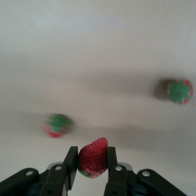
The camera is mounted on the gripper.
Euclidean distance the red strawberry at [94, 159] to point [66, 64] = 124 mm
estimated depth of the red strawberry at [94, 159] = 143 mm
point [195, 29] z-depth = 181 mm
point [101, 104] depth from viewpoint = 220 mm
